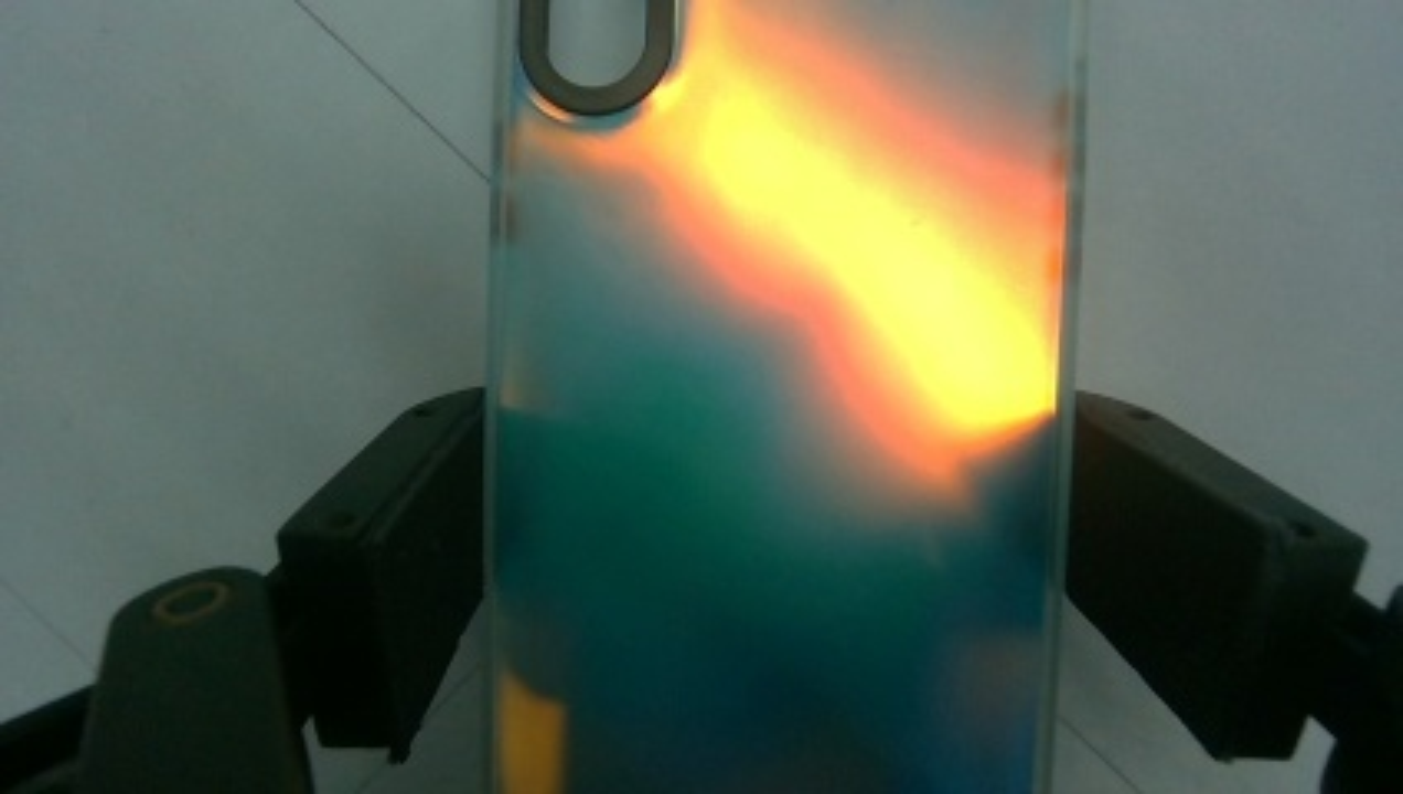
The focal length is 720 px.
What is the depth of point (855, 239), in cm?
8.2
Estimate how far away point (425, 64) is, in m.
0.102
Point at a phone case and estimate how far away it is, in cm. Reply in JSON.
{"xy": [779, 415], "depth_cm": 8.3}
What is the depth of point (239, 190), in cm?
10.3
